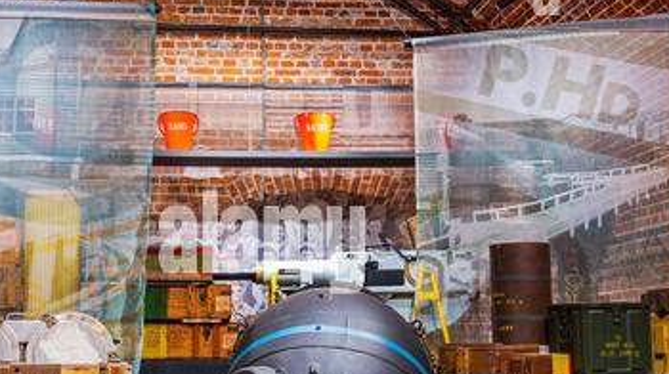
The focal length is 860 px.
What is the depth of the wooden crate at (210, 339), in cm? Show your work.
Opposite edges: (208, 324), (208, 357)
Real span ≈ 30.8 cm
Apparent span = 357 − 324 = 33 px
Distance from the camera = focal length × real span / apparent span = 860 × 30.8 / 33 = 802.7 cm
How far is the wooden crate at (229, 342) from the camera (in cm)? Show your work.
Opposite edges: (230, 323), (229, 357)
Real span ≈ 31.0 cm
Apparent span = √((230 − 229)² + (357 − 323)²) = 34 px
Distance from the camera = focal length × real span / apparent span = 860 × 31.0 / 34 = 784.1 cm
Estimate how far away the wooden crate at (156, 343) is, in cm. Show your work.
Opposite edges: (155, 323), (155, 359)
Real span ≈ 32.5 cm
Apparent span = 359 − 323 = 36 px
Distance from the camera = focal length × real span / apparent span = 860 × 32.5 / 36 = 776.4 cm
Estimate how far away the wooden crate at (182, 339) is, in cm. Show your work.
Opposite edges: (181, 323), (181, 358)
Real span ≈ 31.6 cm
Apparent span = 358 − 323 = 35 px
Distance from the camera = focal length × real span / apparent span = 860 × 31.6 / 35 = 776.5 cm
